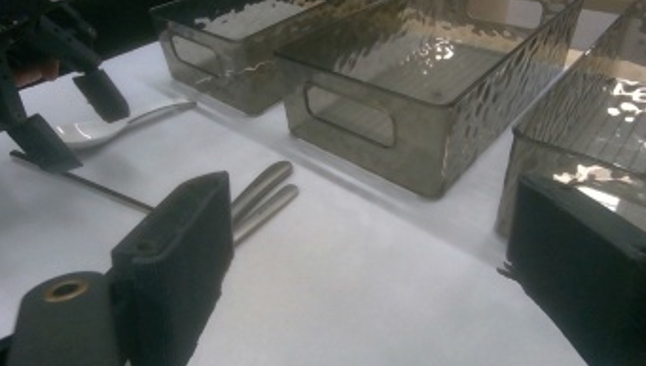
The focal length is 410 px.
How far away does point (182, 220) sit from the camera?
0.075 meters

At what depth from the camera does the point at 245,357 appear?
0.701ft

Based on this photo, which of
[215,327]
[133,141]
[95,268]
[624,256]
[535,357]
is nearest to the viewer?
[624,256]

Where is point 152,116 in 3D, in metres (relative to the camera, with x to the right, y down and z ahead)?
(-0.169, -0.066, 0.411)

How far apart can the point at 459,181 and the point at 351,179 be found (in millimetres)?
79

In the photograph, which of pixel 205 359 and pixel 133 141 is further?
pixel 133 141

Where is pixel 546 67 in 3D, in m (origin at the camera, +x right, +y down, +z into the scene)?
(0.201, -0.104, 0.361)

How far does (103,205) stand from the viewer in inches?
12.40

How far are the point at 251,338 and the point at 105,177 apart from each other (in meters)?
0.205

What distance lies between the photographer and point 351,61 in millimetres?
392

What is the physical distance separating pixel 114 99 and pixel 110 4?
0.378 metres

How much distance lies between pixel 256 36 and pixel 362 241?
204mm

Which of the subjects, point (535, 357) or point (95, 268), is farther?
point (95, 268)

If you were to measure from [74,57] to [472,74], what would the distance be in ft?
1.159

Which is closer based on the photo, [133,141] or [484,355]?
[484,355]

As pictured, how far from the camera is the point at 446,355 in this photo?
20.4 cm

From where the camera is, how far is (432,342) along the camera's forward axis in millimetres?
210

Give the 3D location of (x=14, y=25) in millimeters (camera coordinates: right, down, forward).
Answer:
(-184, -94, 245)

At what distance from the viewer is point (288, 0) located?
0.556m

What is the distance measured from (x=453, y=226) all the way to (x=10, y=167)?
372 millimetres

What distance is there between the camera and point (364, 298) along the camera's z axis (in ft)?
0.764

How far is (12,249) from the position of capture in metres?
0.288

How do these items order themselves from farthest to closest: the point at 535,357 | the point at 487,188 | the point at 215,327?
1. the point at 487,188
2. the point at 215,327
3. the point at 535,357
